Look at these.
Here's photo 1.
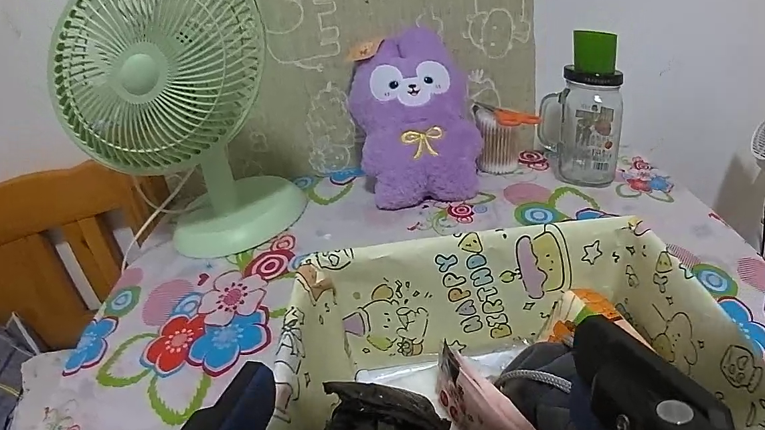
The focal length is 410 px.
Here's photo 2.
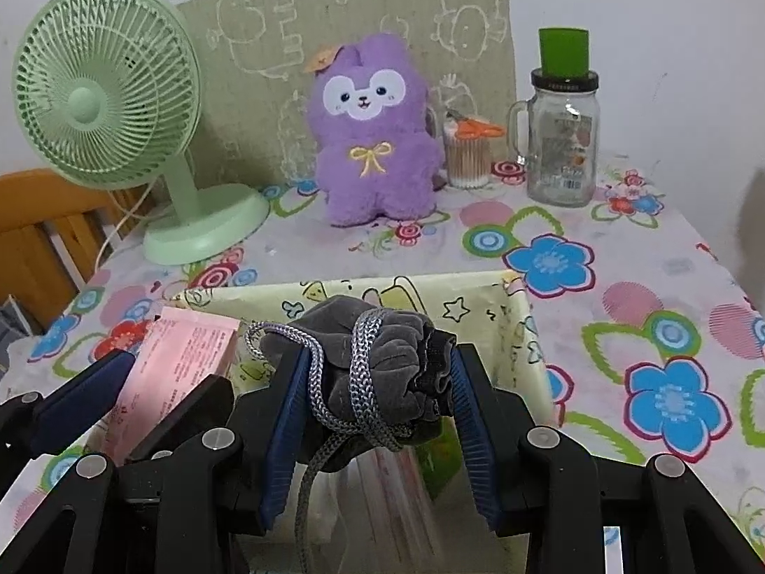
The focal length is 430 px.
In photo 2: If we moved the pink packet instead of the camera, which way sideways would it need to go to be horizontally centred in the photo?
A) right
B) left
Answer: A
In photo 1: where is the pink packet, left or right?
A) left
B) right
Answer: B
